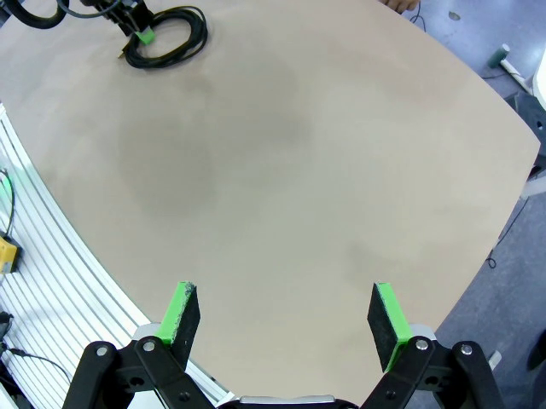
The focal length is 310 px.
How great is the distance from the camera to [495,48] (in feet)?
4.311

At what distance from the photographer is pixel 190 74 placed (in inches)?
16.09

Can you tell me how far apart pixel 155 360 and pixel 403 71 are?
1.503 ft

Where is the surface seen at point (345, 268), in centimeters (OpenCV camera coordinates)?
(8.5, 6.9, 36.1)

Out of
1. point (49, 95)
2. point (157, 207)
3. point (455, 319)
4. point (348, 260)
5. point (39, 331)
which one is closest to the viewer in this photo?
point (348, 260)

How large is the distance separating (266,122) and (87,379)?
367mm

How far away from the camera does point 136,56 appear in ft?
1.330

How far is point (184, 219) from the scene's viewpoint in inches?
15.01

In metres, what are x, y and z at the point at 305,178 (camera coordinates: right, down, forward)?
(0.038, -0.041, 0.378)

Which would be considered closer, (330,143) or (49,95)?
(330,143)

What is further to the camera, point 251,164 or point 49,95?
point 49,95

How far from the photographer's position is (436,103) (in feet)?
1.250

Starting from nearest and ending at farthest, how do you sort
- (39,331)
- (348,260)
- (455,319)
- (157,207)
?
(348,260), (157,207), (39,331), (455,319)

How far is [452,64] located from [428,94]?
85 millimetres

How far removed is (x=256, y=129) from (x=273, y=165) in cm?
5.4

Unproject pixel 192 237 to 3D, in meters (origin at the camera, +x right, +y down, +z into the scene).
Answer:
(-0.104, 0.032, 0.378)

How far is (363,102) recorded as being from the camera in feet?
1.269

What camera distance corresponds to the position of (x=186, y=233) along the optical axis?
37.9 centimetres

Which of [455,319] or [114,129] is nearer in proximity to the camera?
[114,129]

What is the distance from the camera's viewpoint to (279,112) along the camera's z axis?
15.43 inches

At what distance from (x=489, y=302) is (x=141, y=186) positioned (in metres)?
1.486

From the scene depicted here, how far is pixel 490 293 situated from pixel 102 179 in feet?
5.044

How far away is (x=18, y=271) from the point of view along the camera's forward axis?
1.779 ft
